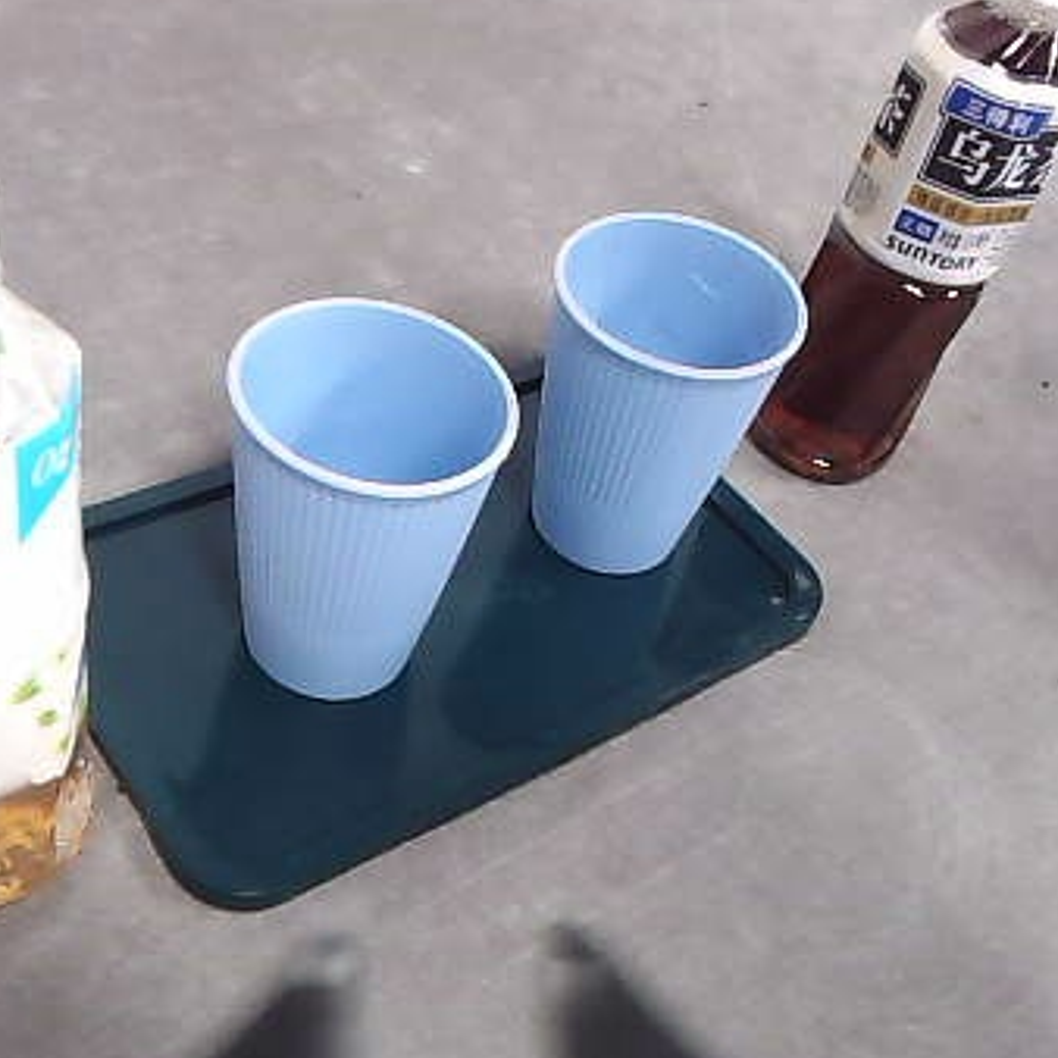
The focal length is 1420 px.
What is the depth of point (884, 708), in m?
0.510
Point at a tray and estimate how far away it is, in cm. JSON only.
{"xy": [267, 793], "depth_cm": 43.6}
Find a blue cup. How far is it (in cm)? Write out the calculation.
Pixel: (677, 323)
Opposite edges: (654, 564), (688, 218)
Apparent size = sqrt((688 - 654)**2 + (564 - 218)**2) = 348 px
Actual size ~ 12.1 cm
Distance from the camera = focal length * actual size / apparent size = 1420 * 12.1 / 348 = 49.4 cm
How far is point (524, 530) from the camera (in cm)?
52.9
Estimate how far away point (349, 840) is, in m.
0.429
